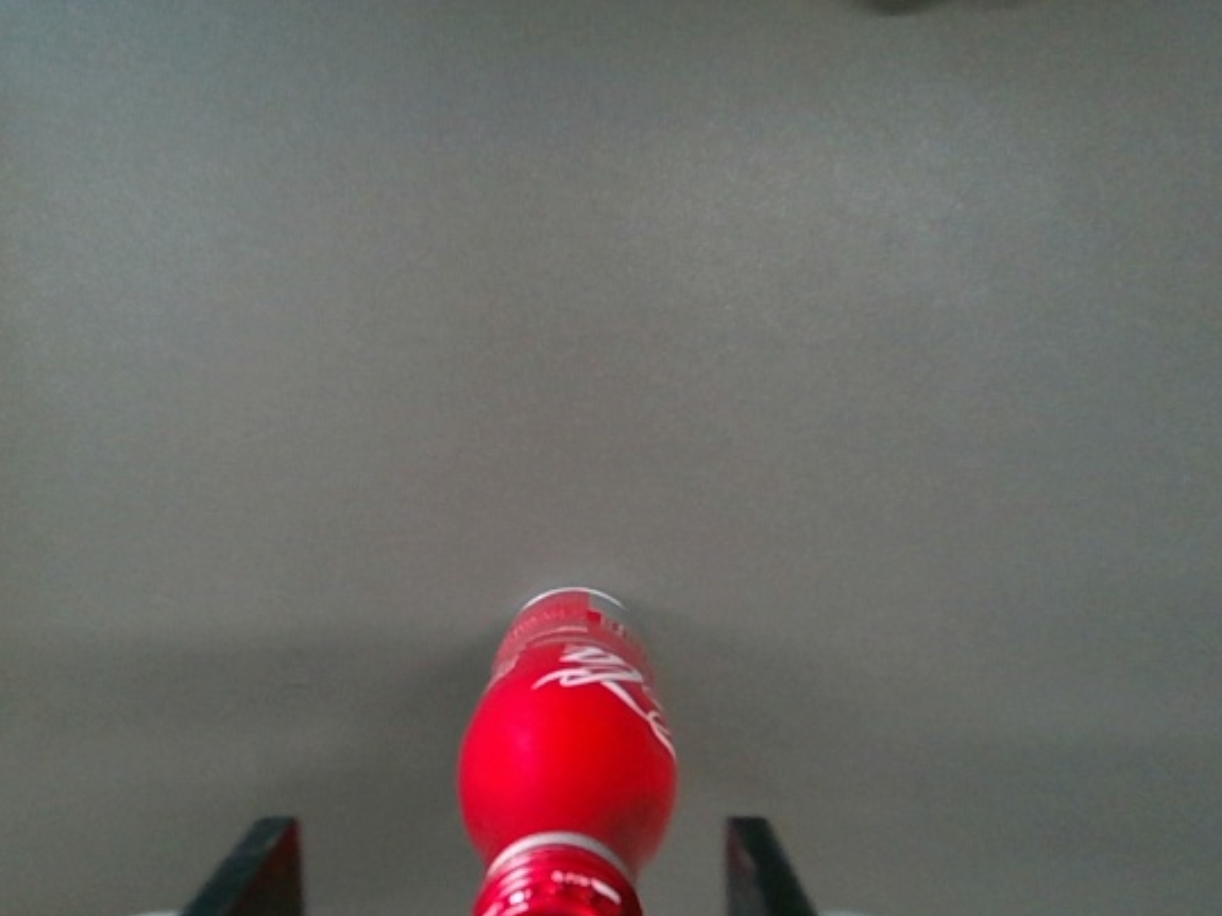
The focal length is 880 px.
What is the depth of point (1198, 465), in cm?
29.7
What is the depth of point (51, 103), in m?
0.288
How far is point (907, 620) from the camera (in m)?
0.304
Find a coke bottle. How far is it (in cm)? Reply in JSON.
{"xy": [570, 765], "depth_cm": 16.9}
